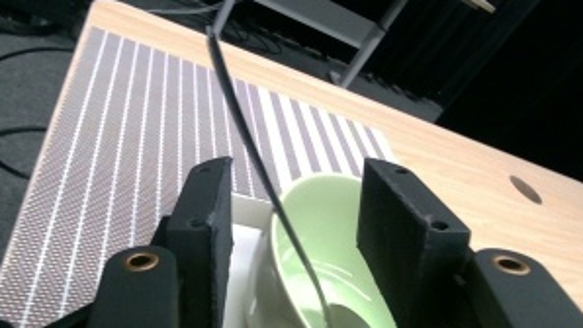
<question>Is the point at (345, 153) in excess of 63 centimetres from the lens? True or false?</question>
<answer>false</answer>
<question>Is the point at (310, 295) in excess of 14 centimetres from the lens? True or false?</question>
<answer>true</answer>
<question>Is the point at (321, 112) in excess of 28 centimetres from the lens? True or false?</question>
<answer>true</answer>
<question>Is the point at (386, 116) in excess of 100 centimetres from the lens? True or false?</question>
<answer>false</answer>
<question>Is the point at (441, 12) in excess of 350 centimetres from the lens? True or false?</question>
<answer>false</answer>
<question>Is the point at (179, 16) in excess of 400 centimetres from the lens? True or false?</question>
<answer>false</answer>
